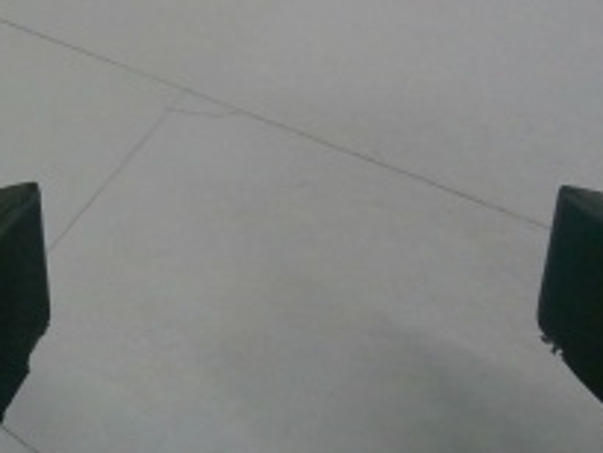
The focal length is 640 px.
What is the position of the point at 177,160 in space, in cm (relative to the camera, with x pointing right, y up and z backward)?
(-3.1, 1.7, -15.7)

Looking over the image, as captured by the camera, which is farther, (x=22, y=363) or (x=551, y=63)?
(x=551, y=63)

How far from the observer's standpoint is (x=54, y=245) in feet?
0.474

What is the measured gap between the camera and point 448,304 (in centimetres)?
13.5

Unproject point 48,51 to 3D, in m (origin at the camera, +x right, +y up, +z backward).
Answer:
(-0.075, 0.052, -0.180)

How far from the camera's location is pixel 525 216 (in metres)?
0.146

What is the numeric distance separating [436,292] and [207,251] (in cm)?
5.0

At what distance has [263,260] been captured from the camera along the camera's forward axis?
14.2 centimetres

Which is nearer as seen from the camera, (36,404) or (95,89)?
(36,404)

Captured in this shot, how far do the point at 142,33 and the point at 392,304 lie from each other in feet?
0.356

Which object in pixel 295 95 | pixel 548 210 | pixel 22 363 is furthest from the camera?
pixel 295 95

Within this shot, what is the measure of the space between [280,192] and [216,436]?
5.7 cm

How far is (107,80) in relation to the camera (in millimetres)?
172

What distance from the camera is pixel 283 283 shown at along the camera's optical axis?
0.139 meters

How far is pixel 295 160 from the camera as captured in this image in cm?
15.6

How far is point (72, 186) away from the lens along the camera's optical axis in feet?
0.503

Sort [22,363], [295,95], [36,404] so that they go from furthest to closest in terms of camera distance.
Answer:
1. [295,95]
2. [36,404]
3. [22,363]

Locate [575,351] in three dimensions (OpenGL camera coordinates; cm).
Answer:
(3.8, -1.7, -9.6)

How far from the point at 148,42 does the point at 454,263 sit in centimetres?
10.6

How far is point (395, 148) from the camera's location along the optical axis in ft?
0.516

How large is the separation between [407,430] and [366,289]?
29 mm

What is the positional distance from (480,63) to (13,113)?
0.127 m
